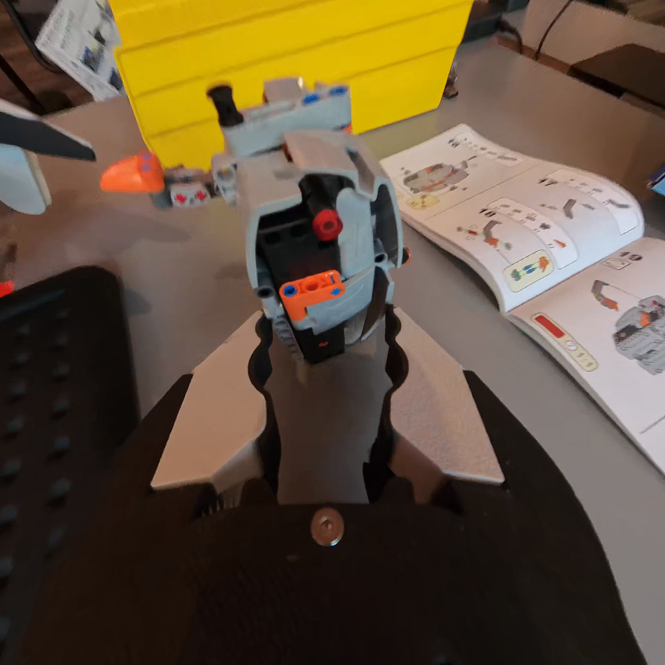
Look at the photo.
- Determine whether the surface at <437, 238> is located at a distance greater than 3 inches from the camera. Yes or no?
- yes
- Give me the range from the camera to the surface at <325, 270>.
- about 4.0 inches
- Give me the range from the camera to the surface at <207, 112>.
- about 8.5 inches
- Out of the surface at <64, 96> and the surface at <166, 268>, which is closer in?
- the surface at <166, 268>
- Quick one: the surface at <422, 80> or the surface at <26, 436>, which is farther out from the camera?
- the surface at <422, 80>
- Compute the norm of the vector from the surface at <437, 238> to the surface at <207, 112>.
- about 7.9 inches
